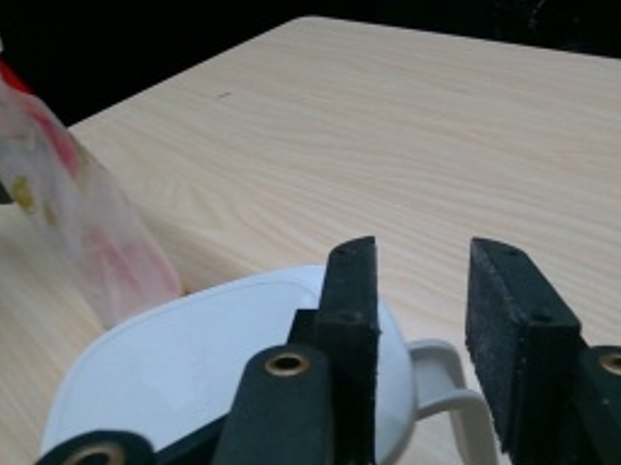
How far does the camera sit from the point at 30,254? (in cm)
41.3
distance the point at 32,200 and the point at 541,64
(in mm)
444
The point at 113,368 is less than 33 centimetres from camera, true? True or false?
True
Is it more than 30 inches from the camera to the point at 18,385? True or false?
False
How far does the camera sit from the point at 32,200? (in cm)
20.1
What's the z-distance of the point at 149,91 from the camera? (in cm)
62.2
